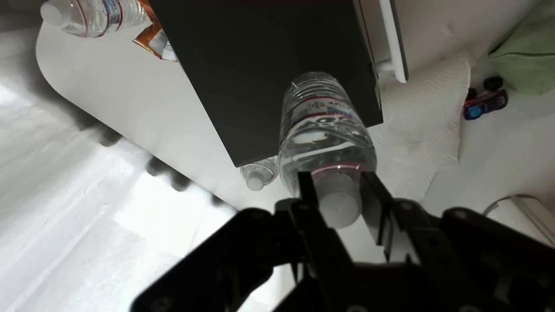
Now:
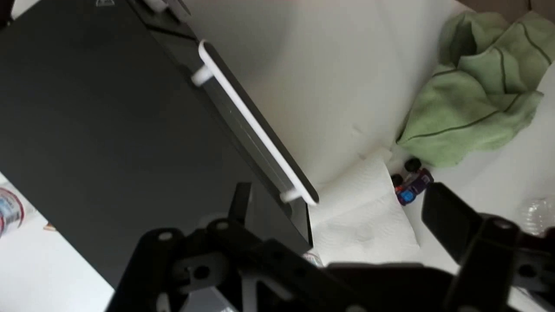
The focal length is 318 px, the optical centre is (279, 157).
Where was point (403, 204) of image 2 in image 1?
[466, 118]
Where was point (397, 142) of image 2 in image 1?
[489, 54]
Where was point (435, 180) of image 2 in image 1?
[508, 105]
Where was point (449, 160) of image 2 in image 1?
[534, 87]
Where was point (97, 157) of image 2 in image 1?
out of view
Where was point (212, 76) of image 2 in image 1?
out of view
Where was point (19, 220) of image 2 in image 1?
[118, 23]
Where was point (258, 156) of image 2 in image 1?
[363, 19]
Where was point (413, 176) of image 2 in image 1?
[489, 94]
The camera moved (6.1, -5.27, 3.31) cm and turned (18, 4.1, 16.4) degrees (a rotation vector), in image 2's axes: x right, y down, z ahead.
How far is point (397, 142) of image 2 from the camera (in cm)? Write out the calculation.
In image 1: (489, 54)
Lens distortion: small
With the camera's turn undone = (489, 54) rotated by (-18, -4.1, -16.4) degrees = (425, 113)
Parallax in y = 113 - 142 = -29 px
Pixels from centre = 113 - 157 = -44 px
Depth = (focal length * move down - pixels from centre * move ahead) / parallax = (318 * (-5.27) - (-44) * 3.31) / (-29) = (-1675.86 - (-145.64)) / (-29) = -1530.22 / (-29) = 52.8 cm
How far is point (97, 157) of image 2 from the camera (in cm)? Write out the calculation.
In image 1: out of view, so can't triangulate
Estimated depth ~ 32.2 cm
